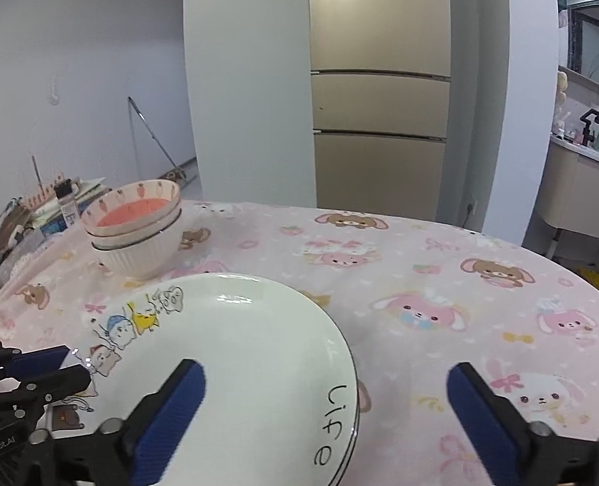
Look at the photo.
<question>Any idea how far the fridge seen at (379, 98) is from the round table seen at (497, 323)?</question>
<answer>1004 mm</answer>
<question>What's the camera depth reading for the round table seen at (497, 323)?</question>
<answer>230 mm</answer>
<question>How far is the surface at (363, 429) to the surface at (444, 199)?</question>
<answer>1744 mm</answer>
